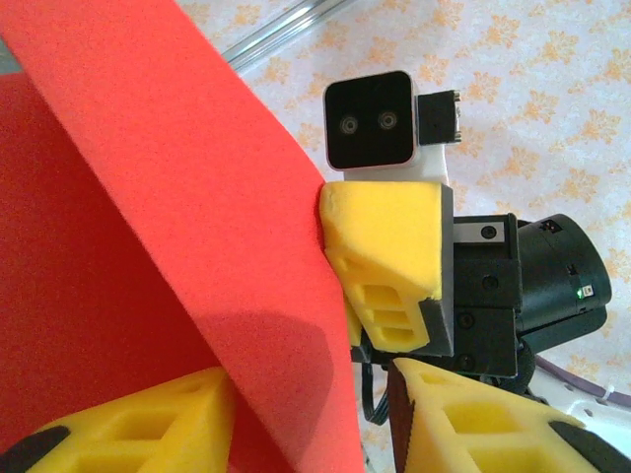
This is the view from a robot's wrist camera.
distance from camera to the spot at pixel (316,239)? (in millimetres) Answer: 93
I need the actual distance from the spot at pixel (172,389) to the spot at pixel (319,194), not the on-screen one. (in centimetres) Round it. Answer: 5
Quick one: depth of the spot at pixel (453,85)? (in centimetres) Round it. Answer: 65
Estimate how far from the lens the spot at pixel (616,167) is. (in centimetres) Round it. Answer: 58
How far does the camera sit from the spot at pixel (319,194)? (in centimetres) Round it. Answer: 9
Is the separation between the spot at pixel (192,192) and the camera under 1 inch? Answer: No.
